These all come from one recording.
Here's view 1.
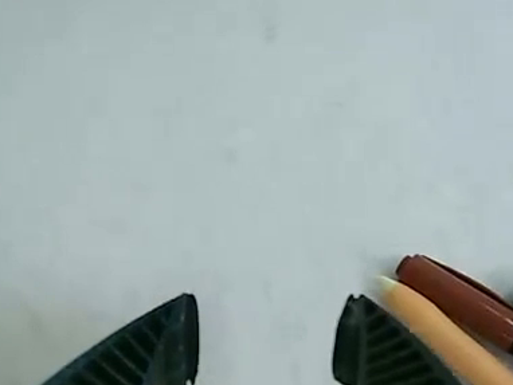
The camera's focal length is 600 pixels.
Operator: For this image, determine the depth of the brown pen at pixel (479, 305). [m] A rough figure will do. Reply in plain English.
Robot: Somewhere near 0.19 m.
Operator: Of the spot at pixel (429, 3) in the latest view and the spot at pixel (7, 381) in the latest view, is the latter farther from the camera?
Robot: no
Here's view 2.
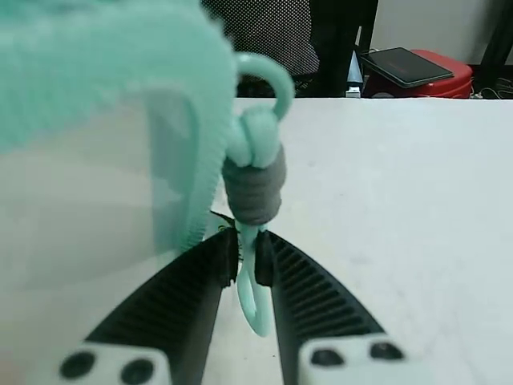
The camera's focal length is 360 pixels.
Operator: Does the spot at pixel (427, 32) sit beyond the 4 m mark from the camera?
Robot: no
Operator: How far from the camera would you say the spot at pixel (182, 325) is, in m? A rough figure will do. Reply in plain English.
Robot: Estimated at 0.09 m.
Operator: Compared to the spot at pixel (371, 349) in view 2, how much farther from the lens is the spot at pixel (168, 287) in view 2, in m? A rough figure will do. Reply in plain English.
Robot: About 0.02 m further away.
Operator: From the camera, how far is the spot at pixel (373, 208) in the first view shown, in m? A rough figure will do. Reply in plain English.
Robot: It's roughly 0.24 m from the lens.
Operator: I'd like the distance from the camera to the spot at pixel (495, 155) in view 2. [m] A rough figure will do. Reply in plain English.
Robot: About 0.40 m from the camera.
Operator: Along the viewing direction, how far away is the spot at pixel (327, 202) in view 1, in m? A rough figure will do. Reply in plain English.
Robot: Roughly 0.24 m.
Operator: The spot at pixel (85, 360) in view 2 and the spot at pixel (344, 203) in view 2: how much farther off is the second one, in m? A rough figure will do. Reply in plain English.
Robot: It's 0.27 m farther away.
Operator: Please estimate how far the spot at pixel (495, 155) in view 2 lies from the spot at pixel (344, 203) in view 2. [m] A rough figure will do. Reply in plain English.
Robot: I get 0.19 m.
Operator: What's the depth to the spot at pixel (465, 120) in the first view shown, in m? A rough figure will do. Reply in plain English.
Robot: Looks like 0.26 m.
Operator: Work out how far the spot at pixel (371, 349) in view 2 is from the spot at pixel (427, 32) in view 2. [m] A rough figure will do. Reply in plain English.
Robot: 1.95 m
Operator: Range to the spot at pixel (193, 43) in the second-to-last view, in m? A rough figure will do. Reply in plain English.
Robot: About 0.29 m from the camera.
